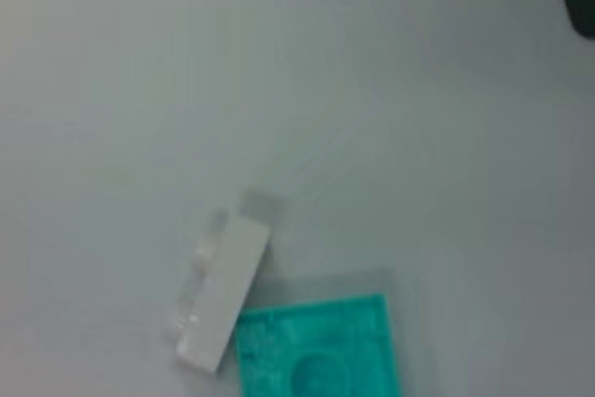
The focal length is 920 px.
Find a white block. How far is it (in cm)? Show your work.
Location: (210, 321)
Edge pixels: (193, 366), (251, 220)
Span in the image = sqrt((251 - 193)**2 + (366 - 220)**2) = 157 px
Actual span ~ 3.2 cm
Distance = focal length * actual span / span in the image = 920 * 3.2 / 157 = 18.8 cm
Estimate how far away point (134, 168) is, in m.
0.203
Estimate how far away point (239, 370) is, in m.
0.186
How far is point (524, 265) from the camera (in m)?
0.203
